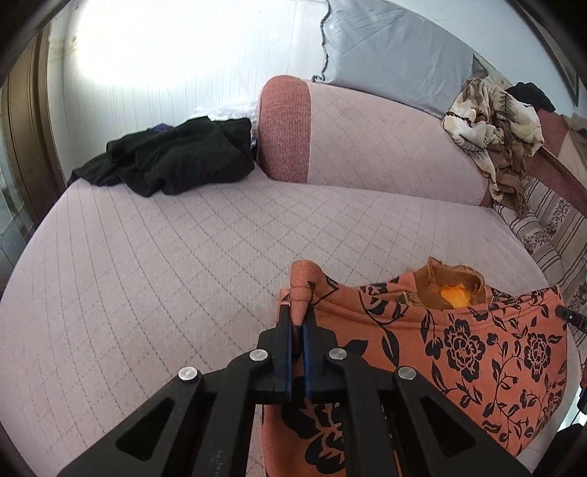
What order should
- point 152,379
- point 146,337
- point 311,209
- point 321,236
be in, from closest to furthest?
point 152,379, point 146,337, point 321,236, point 311,209

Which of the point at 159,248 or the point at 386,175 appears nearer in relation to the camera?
the point at 159,248

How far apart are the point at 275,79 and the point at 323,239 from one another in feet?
1.527

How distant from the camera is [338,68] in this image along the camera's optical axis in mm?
416

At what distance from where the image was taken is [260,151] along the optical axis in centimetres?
45.0

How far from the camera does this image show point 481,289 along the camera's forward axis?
246 millimetres

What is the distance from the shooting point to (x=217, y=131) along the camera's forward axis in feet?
1.157

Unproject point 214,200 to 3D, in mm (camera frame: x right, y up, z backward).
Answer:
(-124, 81, -339)

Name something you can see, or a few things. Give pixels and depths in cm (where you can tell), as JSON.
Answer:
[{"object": "black garment", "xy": [176, 161], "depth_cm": 30.5}, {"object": "orange floral garment", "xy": [459, 352], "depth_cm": 17.9}, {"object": "crumpled blanket", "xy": [495, 121]}, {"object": "bed cover", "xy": [165, 275], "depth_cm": 23.2}]

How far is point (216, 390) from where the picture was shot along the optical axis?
0.063 meters

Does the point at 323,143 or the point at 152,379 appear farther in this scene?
the point at 323,143

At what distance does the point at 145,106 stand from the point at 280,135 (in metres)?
0.534

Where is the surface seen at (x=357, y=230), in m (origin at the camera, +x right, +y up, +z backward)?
(0.102, 0.031, -0.339)

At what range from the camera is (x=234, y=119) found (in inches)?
15.03

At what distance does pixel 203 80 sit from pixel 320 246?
628mm

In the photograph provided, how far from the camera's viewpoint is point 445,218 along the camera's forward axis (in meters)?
0.424

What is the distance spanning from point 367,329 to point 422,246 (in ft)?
0.787

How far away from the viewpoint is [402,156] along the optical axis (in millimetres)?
445
